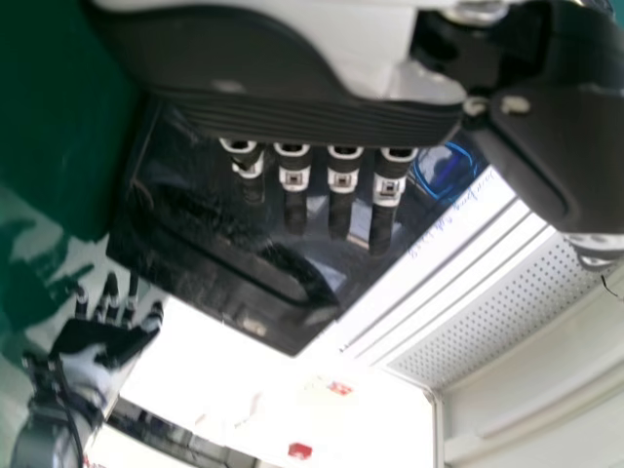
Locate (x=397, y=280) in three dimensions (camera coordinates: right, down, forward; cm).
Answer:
(14.9, 11.2, 73.4)

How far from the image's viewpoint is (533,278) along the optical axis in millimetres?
703

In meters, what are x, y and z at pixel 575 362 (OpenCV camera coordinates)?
(0.521, 0.286, 0.651)

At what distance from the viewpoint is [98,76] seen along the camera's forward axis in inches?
7.21

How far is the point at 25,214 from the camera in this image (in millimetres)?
180

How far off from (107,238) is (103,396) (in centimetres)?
14.5

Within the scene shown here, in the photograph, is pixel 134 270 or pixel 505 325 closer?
pixel 134 270

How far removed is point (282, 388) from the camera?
1.024 meters

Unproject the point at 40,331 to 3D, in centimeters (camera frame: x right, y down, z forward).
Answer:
(-24.1, 9.5, 27.2)

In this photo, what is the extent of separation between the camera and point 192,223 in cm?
28.9

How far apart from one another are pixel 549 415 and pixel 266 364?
695 mm

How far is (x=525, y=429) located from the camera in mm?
667

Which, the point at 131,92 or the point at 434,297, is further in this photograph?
the point at 434,297

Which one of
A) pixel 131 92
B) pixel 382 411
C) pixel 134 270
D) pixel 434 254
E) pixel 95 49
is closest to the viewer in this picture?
pixel 95 49

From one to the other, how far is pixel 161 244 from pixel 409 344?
2.184 ft

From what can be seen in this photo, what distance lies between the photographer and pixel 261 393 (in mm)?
1056

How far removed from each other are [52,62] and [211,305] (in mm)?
252

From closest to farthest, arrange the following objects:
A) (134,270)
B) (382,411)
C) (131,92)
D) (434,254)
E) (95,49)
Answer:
(95,49) → (131,92) → (134,270) → (434,254) → (382,411)

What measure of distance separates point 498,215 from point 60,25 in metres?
0.671

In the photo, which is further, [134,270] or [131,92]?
[134,270]

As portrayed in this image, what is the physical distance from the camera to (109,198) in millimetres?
289

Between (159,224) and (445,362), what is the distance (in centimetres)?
76.8

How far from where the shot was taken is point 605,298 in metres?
0.664
